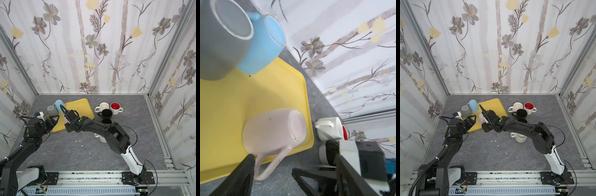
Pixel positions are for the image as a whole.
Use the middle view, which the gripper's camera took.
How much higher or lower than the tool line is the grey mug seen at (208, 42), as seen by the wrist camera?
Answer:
3.3 inches up in the wrist view.
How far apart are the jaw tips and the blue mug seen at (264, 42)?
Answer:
The gap is 7.0 inches.
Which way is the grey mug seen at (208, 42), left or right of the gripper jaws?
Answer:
My answer: left.
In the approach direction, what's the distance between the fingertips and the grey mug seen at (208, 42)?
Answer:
3.2 inches from the fingertips.
